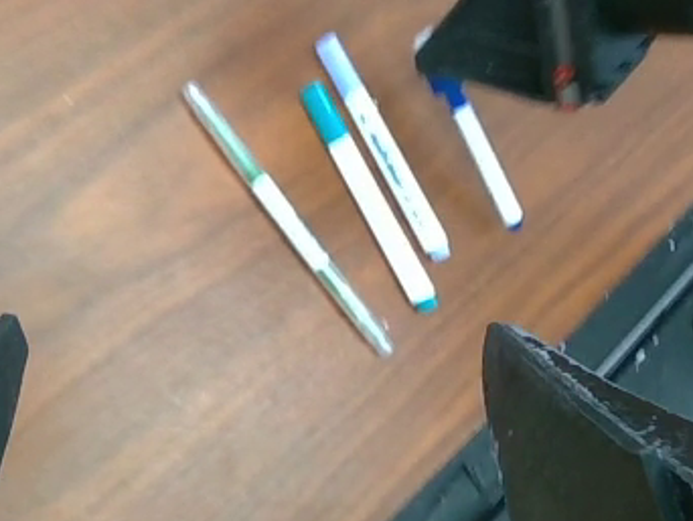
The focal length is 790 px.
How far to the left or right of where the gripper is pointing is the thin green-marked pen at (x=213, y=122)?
1.0 inches left.
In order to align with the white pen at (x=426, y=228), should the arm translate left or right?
Right.
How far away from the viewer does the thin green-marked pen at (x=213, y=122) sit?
14.2 inches.
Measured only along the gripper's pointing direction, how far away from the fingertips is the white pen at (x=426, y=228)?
6.8 inches.
